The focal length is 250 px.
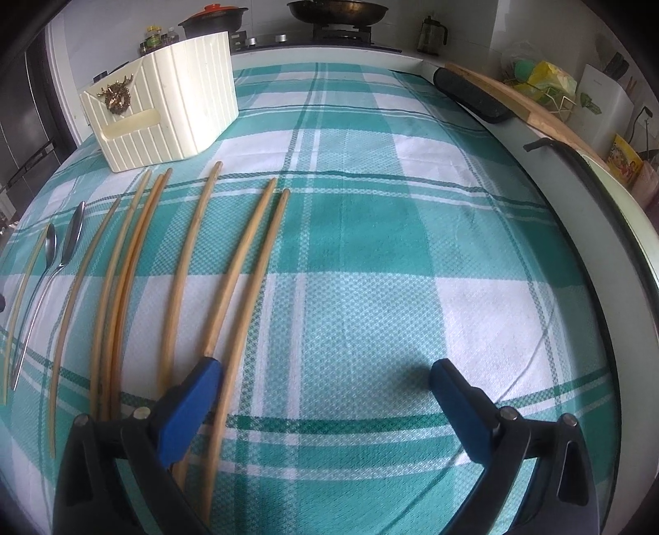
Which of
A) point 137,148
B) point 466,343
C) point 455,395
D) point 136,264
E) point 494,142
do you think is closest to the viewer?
point 455,395

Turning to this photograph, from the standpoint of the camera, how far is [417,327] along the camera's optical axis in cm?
12.1

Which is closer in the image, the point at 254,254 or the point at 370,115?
the point at 254,254

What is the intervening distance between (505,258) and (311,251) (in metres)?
0.14

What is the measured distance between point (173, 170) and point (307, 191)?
0.15 m

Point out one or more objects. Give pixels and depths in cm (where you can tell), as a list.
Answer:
- wooden board (515, 98)
- pan (337, 12)
- spoons (73, 234)
- holder (165, 112): 15.5 cm

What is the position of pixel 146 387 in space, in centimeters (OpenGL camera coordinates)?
(-9.4, -5.4, -10.1)

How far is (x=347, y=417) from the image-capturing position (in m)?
0.10

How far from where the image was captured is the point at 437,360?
10.2 centimetres

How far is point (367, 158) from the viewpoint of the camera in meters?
0.20

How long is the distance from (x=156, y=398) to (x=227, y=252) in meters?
0.09

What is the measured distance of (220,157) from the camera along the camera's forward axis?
20.3 centimetres

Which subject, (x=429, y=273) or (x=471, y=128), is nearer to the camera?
(x=429, y=273)

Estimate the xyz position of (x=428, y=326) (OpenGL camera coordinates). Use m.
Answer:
(0.053, -0.022, -0.122)

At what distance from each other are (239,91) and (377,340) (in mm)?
455

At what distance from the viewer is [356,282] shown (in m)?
0.14

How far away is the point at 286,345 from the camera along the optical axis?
11.6 cm

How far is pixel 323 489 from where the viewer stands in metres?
0.08
